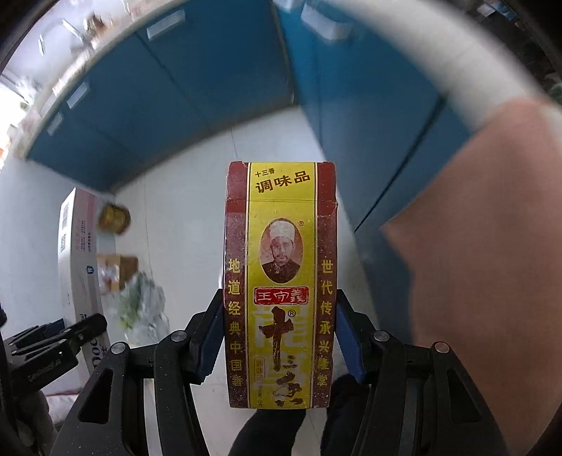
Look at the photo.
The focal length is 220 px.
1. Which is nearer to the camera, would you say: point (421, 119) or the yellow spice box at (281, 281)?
yellow spice box at (281, 281)
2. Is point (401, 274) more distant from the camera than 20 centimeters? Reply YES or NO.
YES
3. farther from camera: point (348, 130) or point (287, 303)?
point (348, 130)
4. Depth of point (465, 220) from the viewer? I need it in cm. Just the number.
12.2
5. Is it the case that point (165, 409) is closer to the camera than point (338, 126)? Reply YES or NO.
YES
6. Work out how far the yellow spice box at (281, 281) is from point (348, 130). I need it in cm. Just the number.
40.3
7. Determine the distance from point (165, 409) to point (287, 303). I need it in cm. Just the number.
7.5
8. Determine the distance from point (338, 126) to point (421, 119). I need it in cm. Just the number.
33.5
